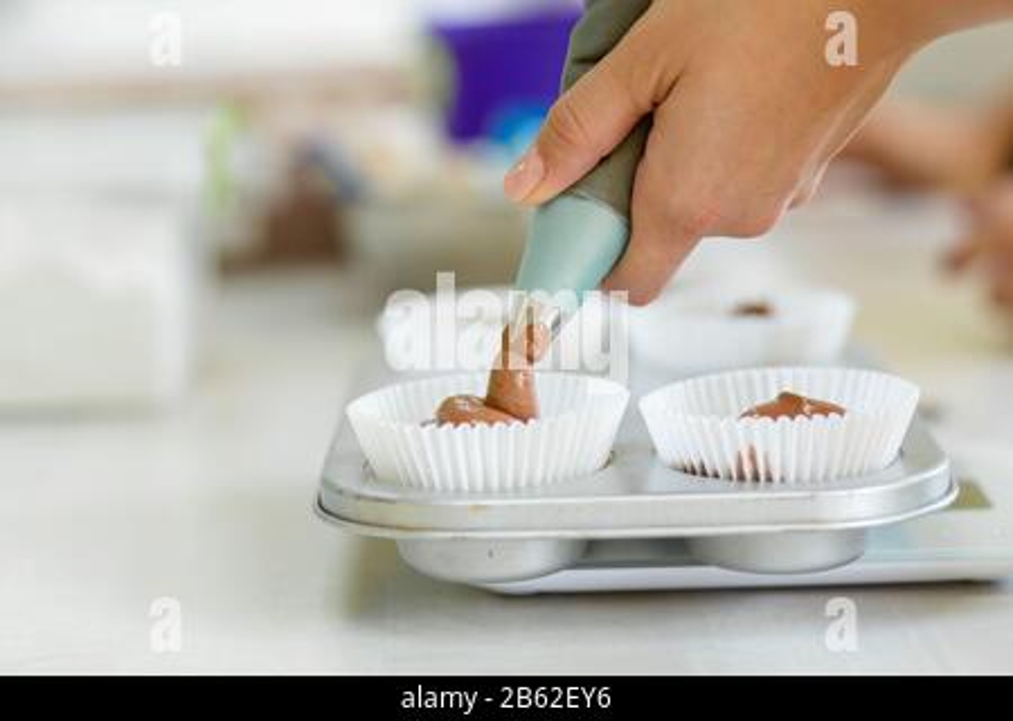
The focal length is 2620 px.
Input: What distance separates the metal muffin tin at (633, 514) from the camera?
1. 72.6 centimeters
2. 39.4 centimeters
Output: 1
